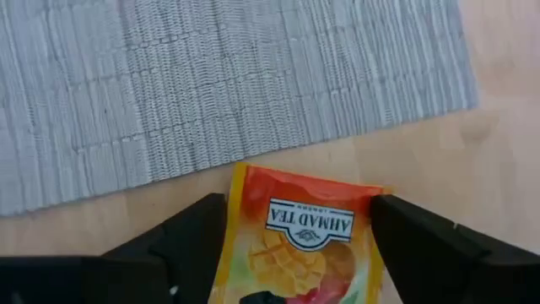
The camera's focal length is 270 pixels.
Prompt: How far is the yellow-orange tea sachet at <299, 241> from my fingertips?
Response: 1.7 cm

